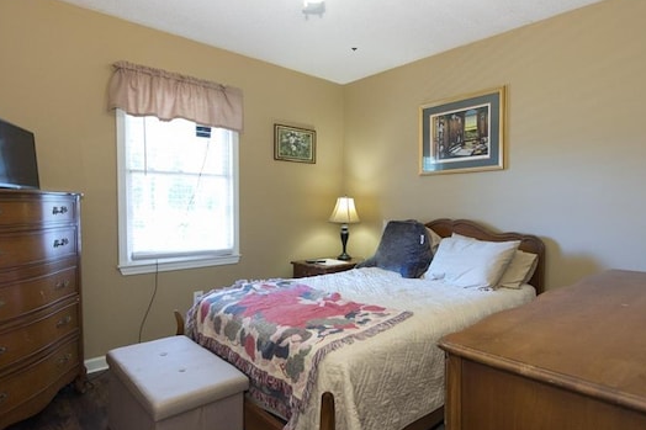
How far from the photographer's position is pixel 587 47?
8.91 feet

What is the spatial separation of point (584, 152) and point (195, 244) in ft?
10.4

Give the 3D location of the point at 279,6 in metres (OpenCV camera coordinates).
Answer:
(-0.30, -1.45, 2.85)

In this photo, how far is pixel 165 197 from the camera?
338 centimetres

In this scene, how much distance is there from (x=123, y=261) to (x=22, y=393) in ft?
3.96

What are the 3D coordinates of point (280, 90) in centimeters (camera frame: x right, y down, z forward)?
(-42, -124, 404)

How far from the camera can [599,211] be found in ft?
8.72

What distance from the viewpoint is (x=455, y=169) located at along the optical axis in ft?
11.4

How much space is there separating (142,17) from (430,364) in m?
3.12

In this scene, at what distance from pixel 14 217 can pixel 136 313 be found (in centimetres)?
138

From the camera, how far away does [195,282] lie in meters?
3.53

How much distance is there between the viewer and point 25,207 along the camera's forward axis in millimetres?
2138

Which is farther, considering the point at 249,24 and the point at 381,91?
the point at 381,91

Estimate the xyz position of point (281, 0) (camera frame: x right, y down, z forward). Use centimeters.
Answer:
(-27, -145, 276)

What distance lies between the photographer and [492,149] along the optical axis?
323cm

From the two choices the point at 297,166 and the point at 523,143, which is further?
the point at 297,166

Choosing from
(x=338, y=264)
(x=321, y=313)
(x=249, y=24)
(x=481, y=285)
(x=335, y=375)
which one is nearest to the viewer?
(x=335, y=375)

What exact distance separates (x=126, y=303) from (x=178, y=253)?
1.80ft

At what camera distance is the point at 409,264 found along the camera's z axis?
10.4ft

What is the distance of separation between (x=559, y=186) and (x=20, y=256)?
3.41 metres

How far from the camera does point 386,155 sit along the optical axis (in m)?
4.10

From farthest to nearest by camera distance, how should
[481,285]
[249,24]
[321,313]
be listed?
1. [249,24]
2. [481,285]
3. [321,313]

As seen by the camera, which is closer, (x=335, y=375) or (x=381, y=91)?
(x=335, y=375)
